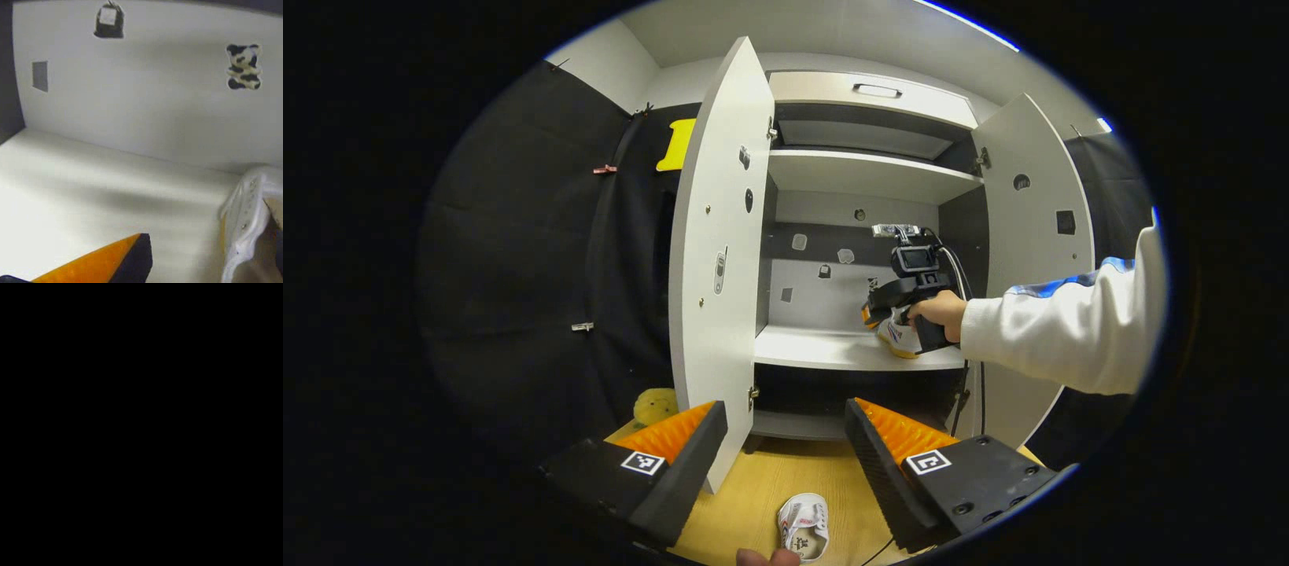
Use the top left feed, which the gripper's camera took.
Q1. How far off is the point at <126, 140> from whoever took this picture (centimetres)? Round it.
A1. Approximately 33cm

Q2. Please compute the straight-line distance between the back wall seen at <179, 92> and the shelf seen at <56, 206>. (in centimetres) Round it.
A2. Approximately 18cm

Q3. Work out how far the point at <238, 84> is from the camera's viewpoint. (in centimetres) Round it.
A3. Approximately 24cm

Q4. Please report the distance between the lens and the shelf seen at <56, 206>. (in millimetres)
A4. Approximately 253mm

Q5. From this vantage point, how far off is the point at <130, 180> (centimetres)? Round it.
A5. Approximately 29cm

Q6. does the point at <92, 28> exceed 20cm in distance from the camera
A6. Yes

